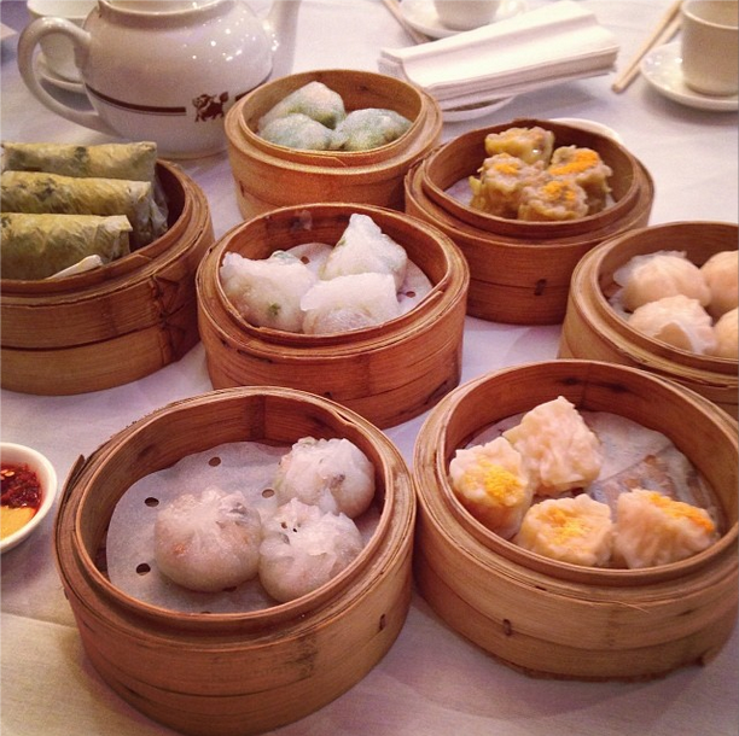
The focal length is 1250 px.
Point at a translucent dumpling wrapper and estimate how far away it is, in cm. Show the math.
Position in the image: (208, 541)
Endpoints: (155, 544), (261, 536)
Span in pixels = √((261 − 155)² + (544 − 536)²) = 106 px
Real span ≈ 5.1 cm
Distance from the camera = focal length × real span / span in pixels = 1250 × 5.1 / 106 = 60.1 cm
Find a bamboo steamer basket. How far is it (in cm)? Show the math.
Position in the image: (568, 594)
Endpoints: (444, 398), (691, 661)
Span in pixels = √((691 − 444)² + (661 − 398)²) = 361 px
Real span ≈ 17.2 cm
Distance from the camera = focal length × real span / span in pixels = 1250 × 17.2 / 361 = 59.6 cm
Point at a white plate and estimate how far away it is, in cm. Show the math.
Position in the image: (674, 83)
Endpoints: (645, 57), (735, 109)
Span in pixels = √((735 − 645)² + (109 − 57)²) = 104 px
Real span ≈ 8.8 cm
Distance from the camera = focal length × real span / span in pixels = 1250 × 8.8 / 104 = 105.8 cm
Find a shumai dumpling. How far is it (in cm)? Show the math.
Position in the image: (659, 529)
Endpoints: (616, 527), (717, 531)
Span in pixels = √((717 − 616)² + (531 − 527)²) = 101 px
Real span ≈ 4.9 cm
Distance from the camera = focal length × real span / span in pixels = 1250 × 4.9 / 101 = 60.6 cm
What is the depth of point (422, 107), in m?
0.894
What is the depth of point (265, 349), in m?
0.693
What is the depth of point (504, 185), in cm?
80.2
